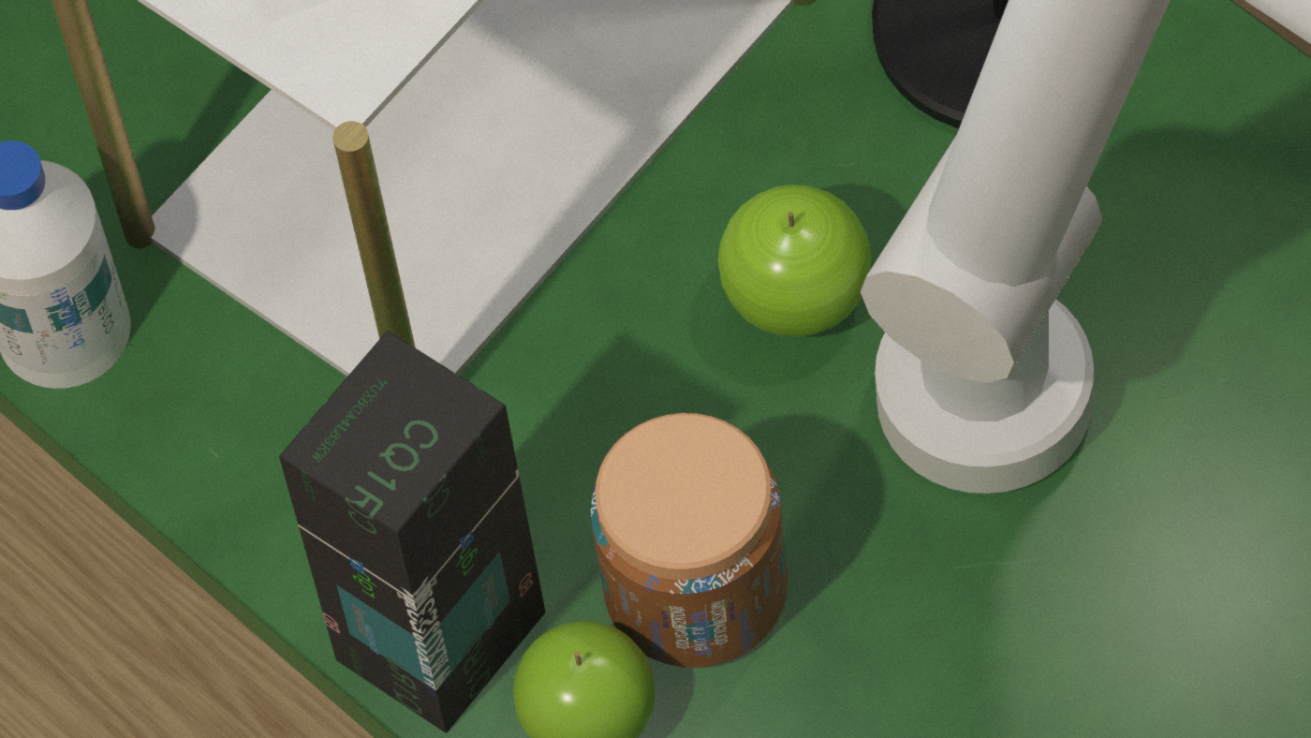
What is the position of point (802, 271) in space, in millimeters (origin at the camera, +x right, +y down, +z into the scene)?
(70, -46, 2406)

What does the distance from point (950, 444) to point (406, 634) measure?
281mm

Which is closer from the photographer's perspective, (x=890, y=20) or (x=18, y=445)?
(x=890, y=20)

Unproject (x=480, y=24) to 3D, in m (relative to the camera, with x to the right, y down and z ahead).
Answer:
(-0.088, -0.173, 2.553)

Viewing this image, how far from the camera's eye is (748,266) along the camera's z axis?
241.3 cm

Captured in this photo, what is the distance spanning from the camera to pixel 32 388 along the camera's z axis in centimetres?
247.5

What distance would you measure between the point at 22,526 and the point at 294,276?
862 mm

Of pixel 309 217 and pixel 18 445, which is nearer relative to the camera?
pixel 309 217

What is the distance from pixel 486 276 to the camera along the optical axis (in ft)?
8.142

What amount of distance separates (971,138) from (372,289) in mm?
308

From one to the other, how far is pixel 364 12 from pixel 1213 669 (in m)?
0.501

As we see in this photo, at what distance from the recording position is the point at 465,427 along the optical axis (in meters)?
2.212

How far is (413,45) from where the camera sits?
2.241 m

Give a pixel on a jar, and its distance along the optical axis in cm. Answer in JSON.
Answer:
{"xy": [689, 540], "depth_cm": 229.4}

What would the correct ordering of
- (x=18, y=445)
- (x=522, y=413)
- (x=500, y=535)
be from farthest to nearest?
(x=18, y=445) → (x=522, y=413) → (x=500, y=535)

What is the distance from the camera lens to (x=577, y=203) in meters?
2.498

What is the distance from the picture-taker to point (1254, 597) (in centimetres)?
237.5

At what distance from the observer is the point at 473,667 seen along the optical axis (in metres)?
2.353
